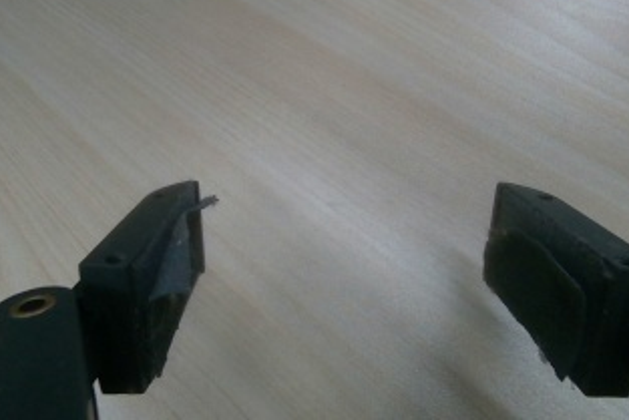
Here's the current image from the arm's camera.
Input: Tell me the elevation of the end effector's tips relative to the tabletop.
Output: about 2.1 centimetres
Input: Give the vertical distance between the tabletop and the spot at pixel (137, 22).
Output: about 0.0 centimetres
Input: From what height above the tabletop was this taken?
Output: about 12.5 centimetres
